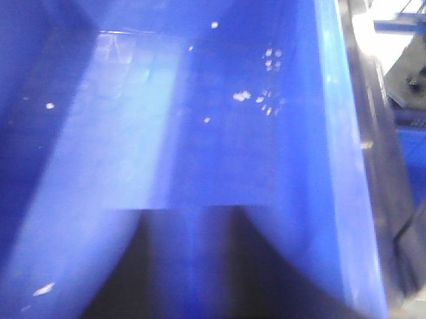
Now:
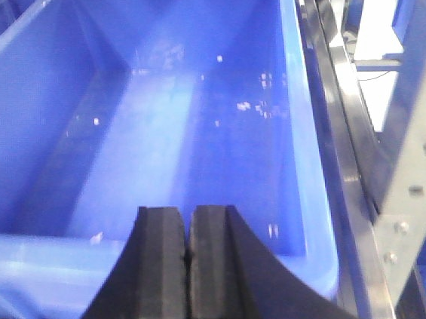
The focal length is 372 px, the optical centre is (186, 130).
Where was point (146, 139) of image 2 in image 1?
[116, 137]
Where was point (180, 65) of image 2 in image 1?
[163, 30]
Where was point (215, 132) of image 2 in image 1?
[204, 133]
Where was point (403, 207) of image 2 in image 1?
out of view
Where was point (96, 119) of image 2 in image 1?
[50, 104]
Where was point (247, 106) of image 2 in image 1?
[247, 98]
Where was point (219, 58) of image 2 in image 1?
[214, 25]
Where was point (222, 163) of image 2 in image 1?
[213, 180]
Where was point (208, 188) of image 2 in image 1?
[193, 217]
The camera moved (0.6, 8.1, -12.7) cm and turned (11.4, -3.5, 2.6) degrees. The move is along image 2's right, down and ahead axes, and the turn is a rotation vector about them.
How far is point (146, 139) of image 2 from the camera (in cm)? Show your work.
Same point in image 1: (116, 137)
Lens distortion: small
With the camera's turn undone = (116, 137) rotated by (-11.4, 3.5, -2.6) degrees = (140, 215)
Shift in y = 215 - 139 = 76 px
Pixels from centre = 215 - 130 = 85 px
Depth = (focal length × move down - pixels from centre × move ahead) / shift = (372 × 8.1 - 85 × (-12.7)) / 76 = (3013.2 - (-1079.5)) / 76 = 4092.7 / 76 = 53.9 cm
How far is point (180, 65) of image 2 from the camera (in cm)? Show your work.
Same point in image 1: (163, 30)
Lens distortion: small
With the camera's turn undone = (163, 30) rotated by (-11.4, 3.5, -2.6) degrees = (183, 107)
Shift in y = 107 - 65 = 42 px
Pixels from centre = 107 - 130 = -23 px
Depth = (focal length × move down - pixels from centre × move ahead) / shift = (372 × 8.1 - (-23) × (-12.7)) / 42 = (3013.2 - 292.1) / 42 = 2721.1 / 42 = 64.8 cm
